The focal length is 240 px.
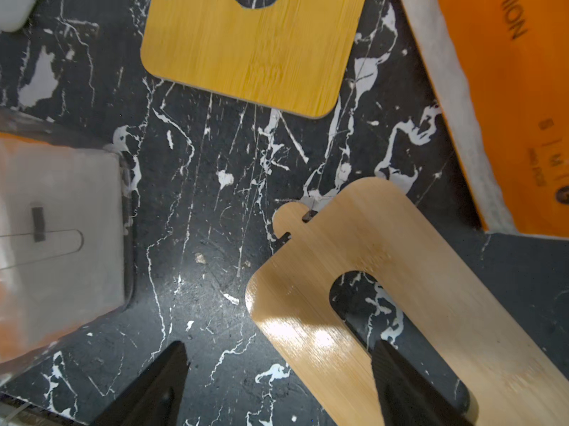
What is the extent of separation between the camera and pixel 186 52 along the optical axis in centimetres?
14.9

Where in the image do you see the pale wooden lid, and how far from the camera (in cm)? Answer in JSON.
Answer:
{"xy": [410, 258], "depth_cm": 13.5}

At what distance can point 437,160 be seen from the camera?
13.6 centimetres

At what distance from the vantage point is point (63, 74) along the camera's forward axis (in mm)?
162

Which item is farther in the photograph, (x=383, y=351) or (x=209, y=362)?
(x=209, y=362)

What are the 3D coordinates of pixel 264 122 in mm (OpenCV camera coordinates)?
(-12, -52, 147)

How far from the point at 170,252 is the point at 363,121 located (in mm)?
144

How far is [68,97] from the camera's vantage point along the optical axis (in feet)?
0.533

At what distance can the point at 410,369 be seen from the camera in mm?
78

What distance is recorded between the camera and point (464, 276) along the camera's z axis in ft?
0.431

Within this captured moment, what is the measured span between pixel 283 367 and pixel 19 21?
27.8 cm

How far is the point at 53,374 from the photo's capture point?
17.1 centimetres

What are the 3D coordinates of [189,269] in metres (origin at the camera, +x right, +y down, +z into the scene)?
(-0.063, 0.035, 0.155)

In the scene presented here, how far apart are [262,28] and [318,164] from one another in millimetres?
83

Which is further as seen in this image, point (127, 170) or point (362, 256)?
point (127, 170)

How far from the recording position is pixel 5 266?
0.317ft

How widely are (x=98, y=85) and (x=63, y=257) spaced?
110 mm

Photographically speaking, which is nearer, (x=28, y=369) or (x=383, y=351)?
(x=383, y=351)
